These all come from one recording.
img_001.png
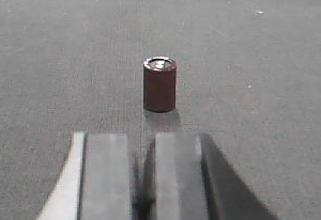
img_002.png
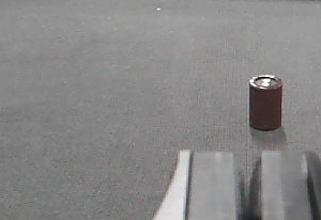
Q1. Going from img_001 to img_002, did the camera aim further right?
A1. No.

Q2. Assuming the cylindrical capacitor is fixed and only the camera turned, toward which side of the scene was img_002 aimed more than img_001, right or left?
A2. Left.

